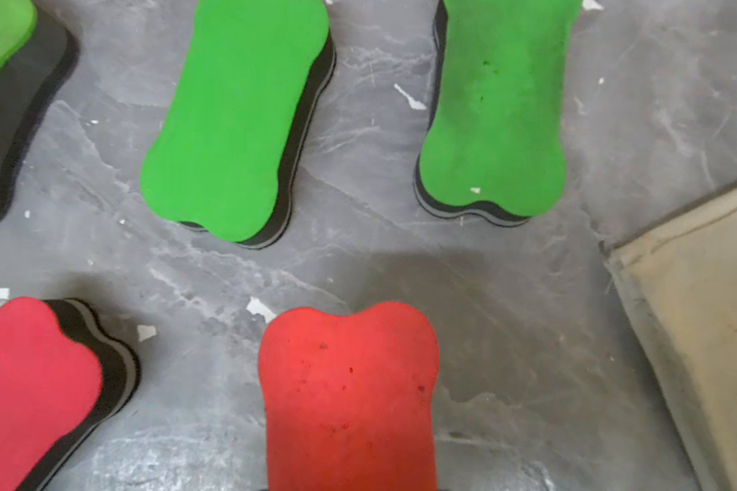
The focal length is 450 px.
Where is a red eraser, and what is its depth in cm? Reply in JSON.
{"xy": [348, 371], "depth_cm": 9.1}
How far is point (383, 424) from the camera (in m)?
0.087
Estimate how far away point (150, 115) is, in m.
0.151
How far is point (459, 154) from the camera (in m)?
0.123
